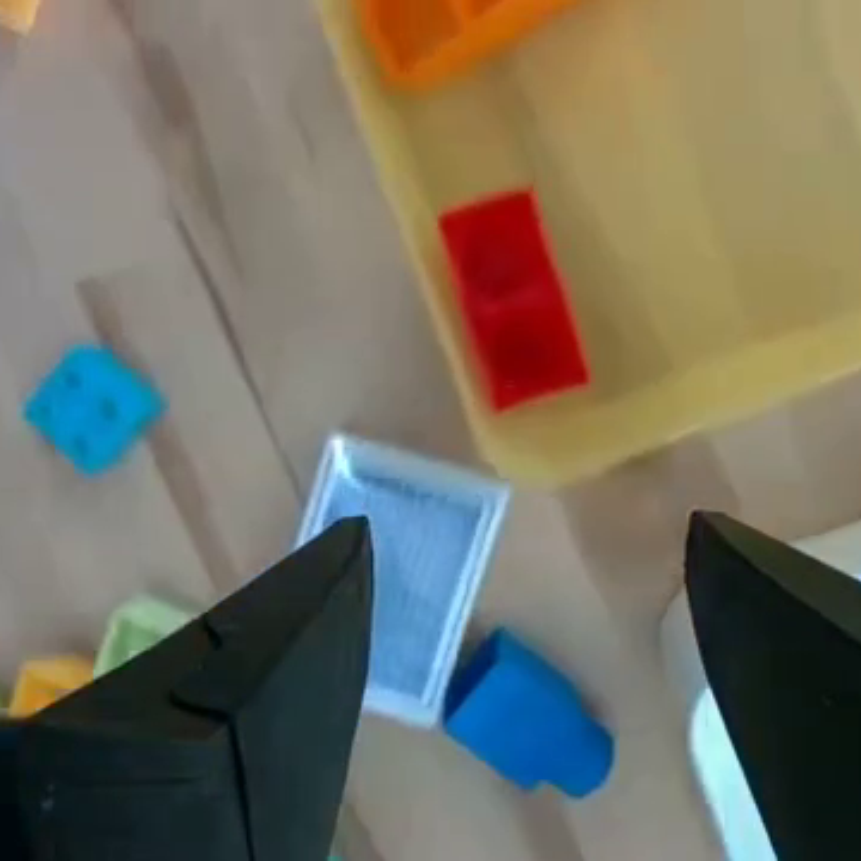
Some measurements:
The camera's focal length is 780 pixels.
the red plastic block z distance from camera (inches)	9.4
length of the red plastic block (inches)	2.4
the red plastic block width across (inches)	1.2
